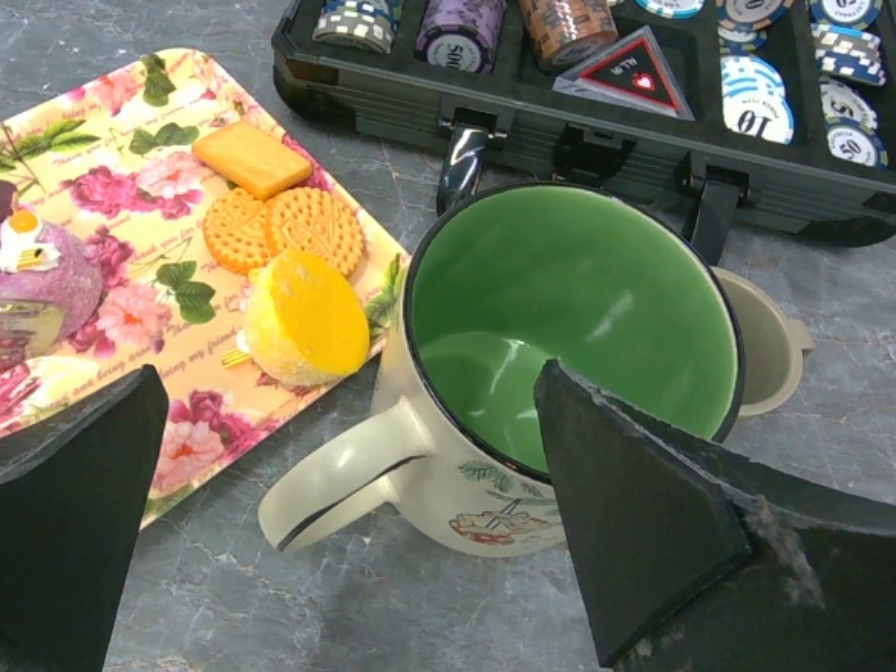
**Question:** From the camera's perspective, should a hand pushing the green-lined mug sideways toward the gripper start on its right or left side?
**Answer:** right

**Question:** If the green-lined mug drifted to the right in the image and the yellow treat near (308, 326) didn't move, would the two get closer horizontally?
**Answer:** no

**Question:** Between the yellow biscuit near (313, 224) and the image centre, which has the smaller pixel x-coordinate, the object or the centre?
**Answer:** the object

